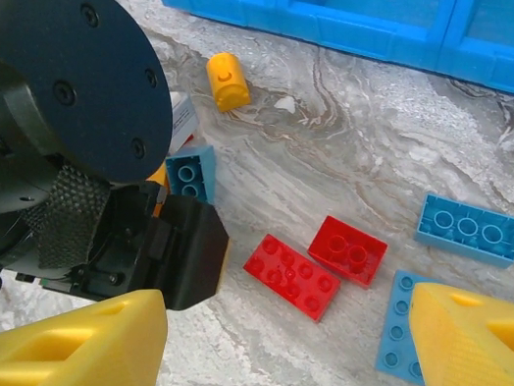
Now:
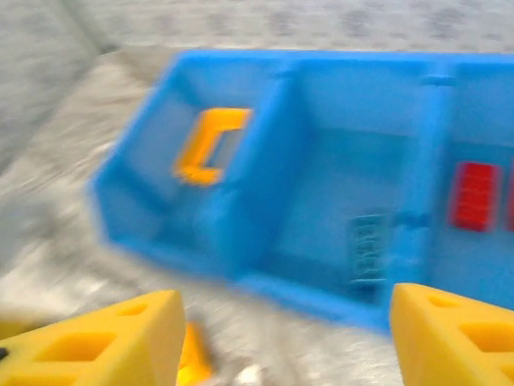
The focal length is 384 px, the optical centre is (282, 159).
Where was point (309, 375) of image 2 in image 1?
[342, 105]
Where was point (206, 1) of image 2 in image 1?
out of view
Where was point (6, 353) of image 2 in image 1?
on the gripper
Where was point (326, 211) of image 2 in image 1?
out of view
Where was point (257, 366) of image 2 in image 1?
[291, 98]
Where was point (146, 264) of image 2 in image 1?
[185, 25]
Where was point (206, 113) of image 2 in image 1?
out of view
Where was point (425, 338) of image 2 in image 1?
on the gripper
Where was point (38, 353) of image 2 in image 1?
on the gripper
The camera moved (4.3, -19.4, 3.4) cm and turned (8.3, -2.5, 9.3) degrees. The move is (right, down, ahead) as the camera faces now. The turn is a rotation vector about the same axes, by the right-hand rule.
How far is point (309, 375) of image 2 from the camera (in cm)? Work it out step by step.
In image 1: (342, 105)
Lens distortion: small
With the camera's turn undone = (342, 105) rotated by (-8.3, 2.5, -9.3) degrees = (353, 150)
Disparity in y = 150 - 375 = -225 px
Pixels from centre = 150 - 159 = -9 px
Depth = (focal length * move down - pixels from centre * move ahead) / disparity = (384 * (-19.4) - (-9) * 3.4) / (-225) = (-7449.6 - (-30.6)) / (-225) = -7419 / (-225) = 33.0 cm
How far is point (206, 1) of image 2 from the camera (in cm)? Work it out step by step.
In image 1: out of view, so can't triangulate
Depth by eye ≈ 60.2 cm
